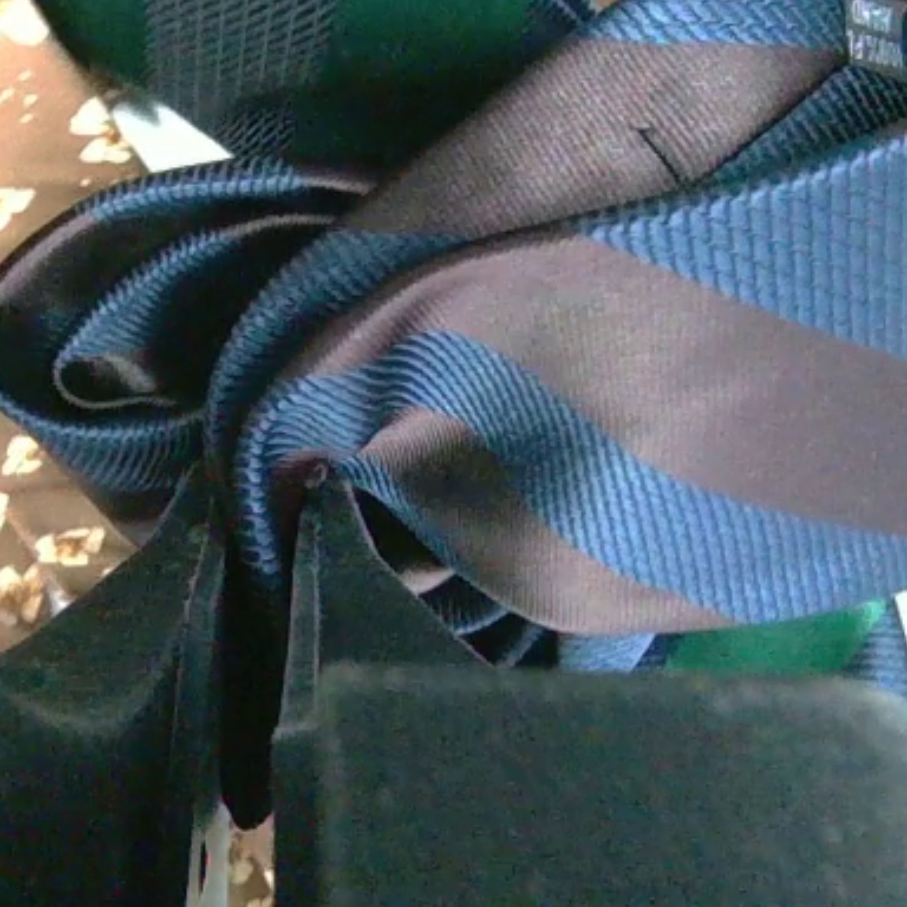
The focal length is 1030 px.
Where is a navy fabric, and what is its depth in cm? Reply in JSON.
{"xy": [702, 353], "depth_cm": 11.8}
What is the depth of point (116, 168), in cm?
15.2
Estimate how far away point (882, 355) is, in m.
0.120
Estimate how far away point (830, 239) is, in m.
0.112
